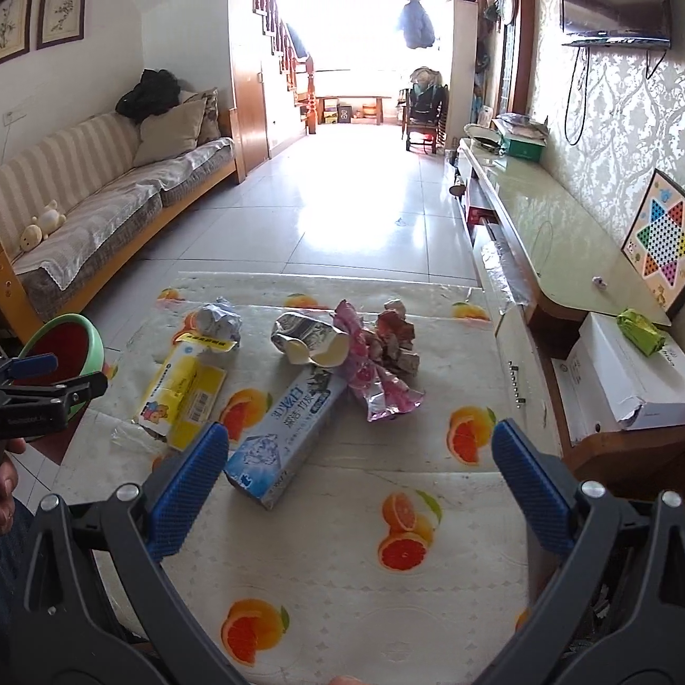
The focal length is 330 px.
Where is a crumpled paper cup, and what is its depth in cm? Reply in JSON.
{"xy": [311, 336], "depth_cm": 35.4}
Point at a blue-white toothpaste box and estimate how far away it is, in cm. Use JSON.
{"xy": [284, 438], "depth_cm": 26.9}
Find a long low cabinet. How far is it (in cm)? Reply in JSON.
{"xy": [537, 221], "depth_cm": 78.9}
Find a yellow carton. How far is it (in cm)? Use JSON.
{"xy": [182, 393], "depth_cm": 28.8}
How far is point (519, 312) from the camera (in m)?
0.70
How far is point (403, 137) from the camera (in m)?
3.00
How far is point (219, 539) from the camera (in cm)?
22.5
